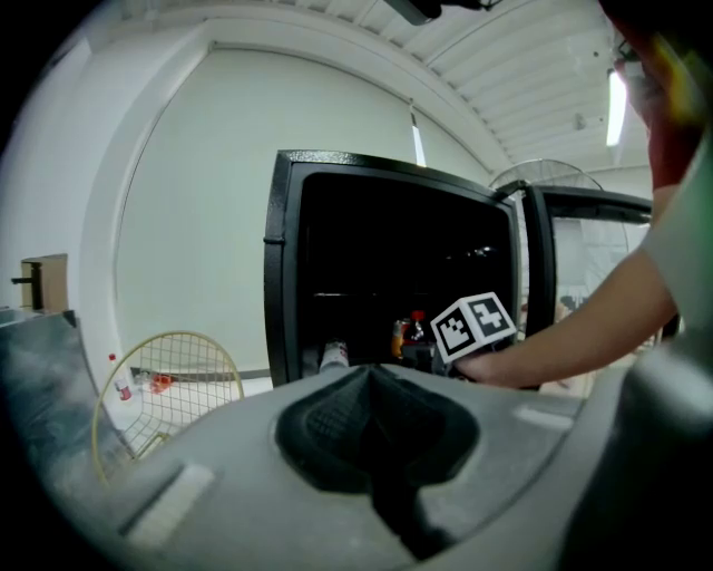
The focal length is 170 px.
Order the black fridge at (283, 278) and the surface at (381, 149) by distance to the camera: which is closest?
The black fridge at (283, 278) is closer.
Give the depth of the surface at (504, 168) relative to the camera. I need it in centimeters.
178.5 cm or so.
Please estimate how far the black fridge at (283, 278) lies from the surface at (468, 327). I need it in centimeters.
About 21.8 cm, straight-line.
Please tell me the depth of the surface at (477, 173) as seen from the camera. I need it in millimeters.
The camera is 1609 mm from the surface at (477, 173).
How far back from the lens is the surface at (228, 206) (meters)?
The camera is 0.573 m from the surface at (228, 206).
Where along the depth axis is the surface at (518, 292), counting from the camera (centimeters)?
It's 21.5 cm away.
